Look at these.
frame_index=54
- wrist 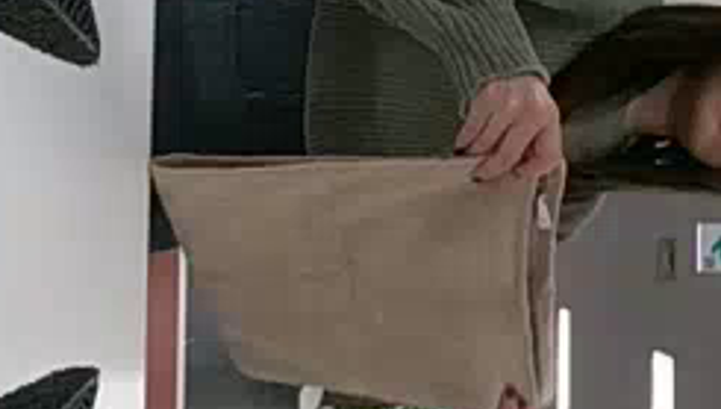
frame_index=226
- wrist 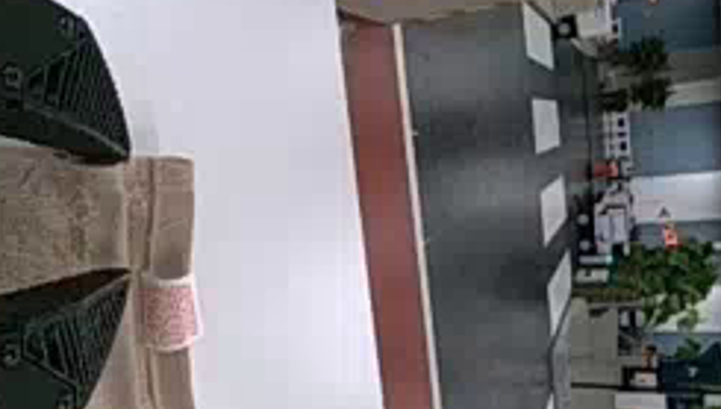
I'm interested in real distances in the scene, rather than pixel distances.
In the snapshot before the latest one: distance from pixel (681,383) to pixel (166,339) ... 10 ft
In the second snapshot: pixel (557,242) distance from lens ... 23 ft
